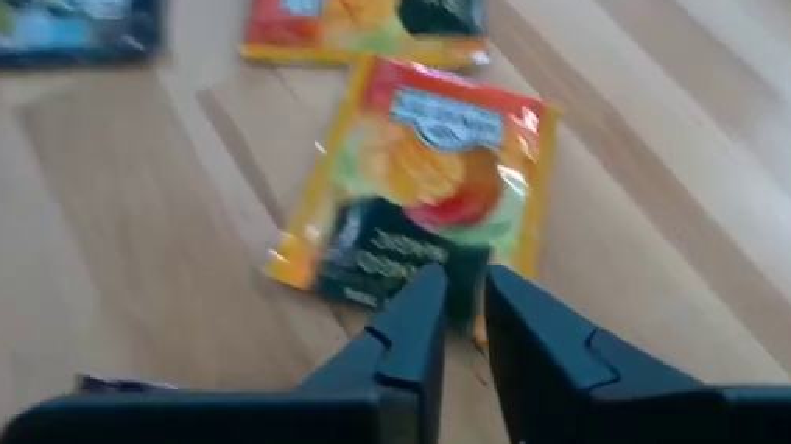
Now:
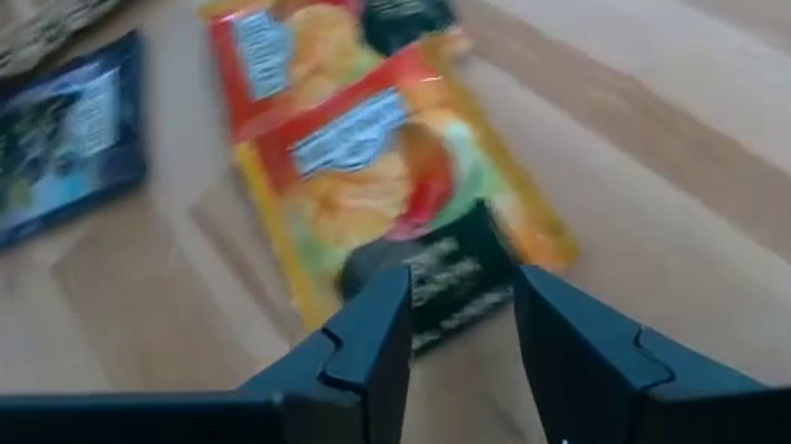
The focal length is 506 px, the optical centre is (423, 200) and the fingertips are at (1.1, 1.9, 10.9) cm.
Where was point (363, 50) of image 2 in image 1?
[395, 19]
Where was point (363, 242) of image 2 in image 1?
[387, 198]
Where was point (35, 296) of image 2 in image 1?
out of view
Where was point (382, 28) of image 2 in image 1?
[419, 9]
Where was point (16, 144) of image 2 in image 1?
out of view
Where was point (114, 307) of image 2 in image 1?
[95, 167]
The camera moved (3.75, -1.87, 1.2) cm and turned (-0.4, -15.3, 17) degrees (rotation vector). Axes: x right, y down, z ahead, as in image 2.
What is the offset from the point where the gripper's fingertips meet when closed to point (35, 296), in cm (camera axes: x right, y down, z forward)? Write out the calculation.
Match in image 1: out of view, so can't triangulate
Depth by eye ≈ 14.7 cm
Right of the camera = (x − centre x) × depth / focal length = (35 − 423) × 14.7 / 506 = -11.3 cm
Down from the camera = (y − centre y) × depth / focal length = (296 − 200) × 14.7 / 506 = 2.8 cm
From the fingertips = (right, down, depth) − fingertips = (-11.3, 2.8, 14.7) − (1.1, 1.9, 10.9) = (-12.4, 0.9, 3.8) cm
Between the fingers? no
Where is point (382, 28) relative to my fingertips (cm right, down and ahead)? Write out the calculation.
Match in image 1: (419, 9)
Lens distortion: small
Without the rotation = (419, 9) rotated by (0.4, 15.3, -17) degrees = (497, -9)
Disparity in x = 497 − 382 = 115 px
Pixels from centre = 497 − 423 = 74 px
Depth = (focal length × move right − pixels from centre × move ahead) / disparity = (506 × 3.75 − 74 × 1.2) / 115 = (1897.5 − 88.8) / 115 = 1808.7 / 115 = 15.7 cm
Right of the camera = (x − centre x) × depth / focal length = (382 − 423) × 15.7 / 506 = -1.3 cm
Down from the camera = (y − centre y) × depth / focal length = (28 − 200) × 15.7 / 506 = -5.3 cm
From the fingertips = (right, down, depth) − fingertips = (-1.3, -5.3, 15.7) − (1.1, 1.9, 10.9) = (-2.4, -7.2, 4.8) cm
Between the fingers? no
